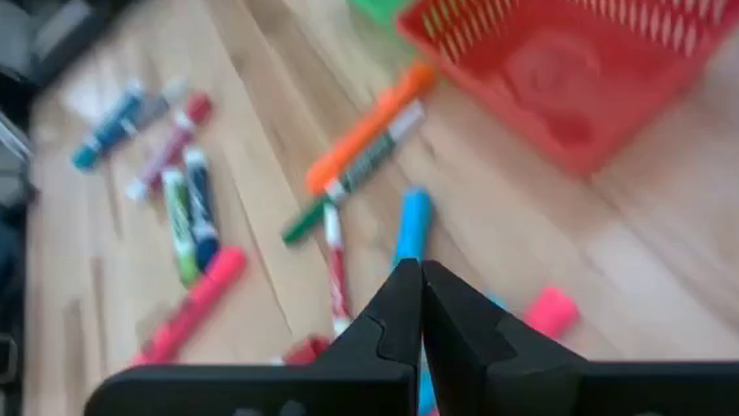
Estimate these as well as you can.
Input: Say the depth of the spot at 269,80. Use millimetres. A rough figure will do. Say it as you would aloud.
Output: three hundred ninety-five millimetres
Input: Say the depth of the spot at 561,290. Use millimetres. A rough figure will do. Say it as you would aloud.
Output: two hundred fifteen millimetres
Input: Say the depth of the spot at 1,398. Use millimetres. A rough figure will do. Say it as you would aloud.
Output: three hundred eighty-five millimetres
